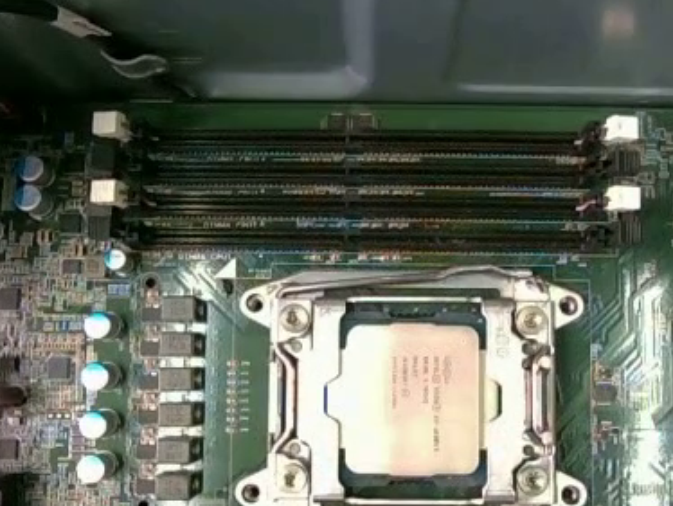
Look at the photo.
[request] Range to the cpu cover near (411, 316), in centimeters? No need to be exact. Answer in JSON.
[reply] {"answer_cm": 21}
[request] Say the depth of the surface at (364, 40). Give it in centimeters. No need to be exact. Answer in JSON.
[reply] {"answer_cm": 19}
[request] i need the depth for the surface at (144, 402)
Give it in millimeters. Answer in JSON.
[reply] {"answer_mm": 213}
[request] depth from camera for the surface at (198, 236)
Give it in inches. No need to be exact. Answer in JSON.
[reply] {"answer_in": 9}
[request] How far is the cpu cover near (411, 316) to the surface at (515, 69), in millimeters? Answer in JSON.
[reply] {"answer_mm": 77}
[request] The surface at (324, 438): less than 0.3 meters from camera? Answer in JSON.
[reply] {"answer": true}
